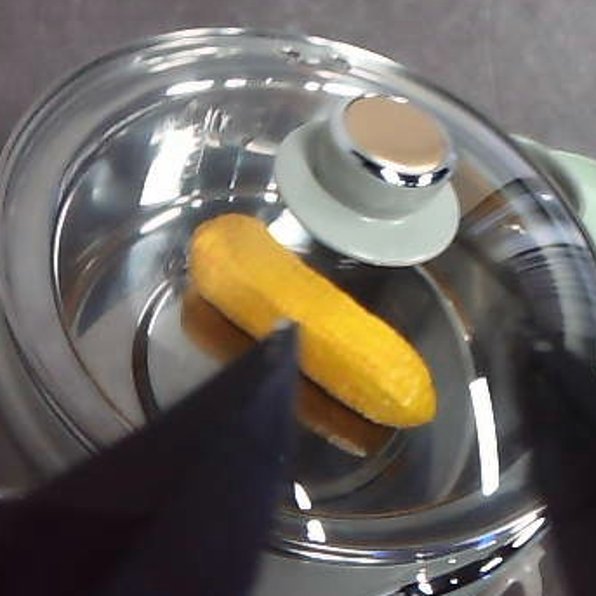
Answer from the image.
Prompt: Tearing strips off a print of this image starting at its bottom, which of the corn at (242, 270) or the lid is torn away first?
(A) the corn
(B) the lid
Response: A

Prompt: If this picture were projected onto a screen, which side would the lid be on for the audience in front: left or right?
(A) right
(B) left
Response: B

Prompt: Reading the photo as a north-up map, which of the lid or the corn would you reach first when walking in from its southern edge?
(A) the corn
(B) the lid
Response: A

